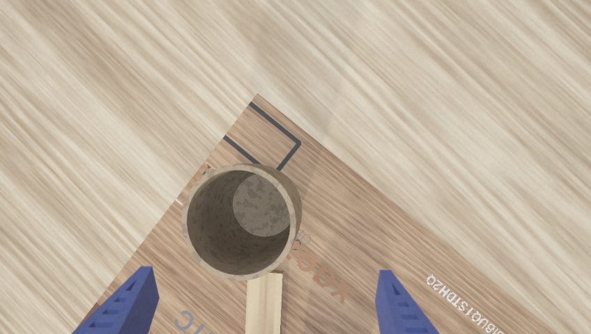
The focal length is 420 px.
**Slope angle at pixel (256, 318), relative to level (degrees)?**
0°.

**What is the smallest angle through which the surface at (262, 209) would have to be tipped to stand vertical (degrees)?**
90°.

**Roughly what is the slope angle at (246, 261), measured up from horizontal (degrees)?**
88°.

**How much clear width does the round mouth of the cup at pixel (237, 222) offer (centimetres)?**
4.6 centimetres.

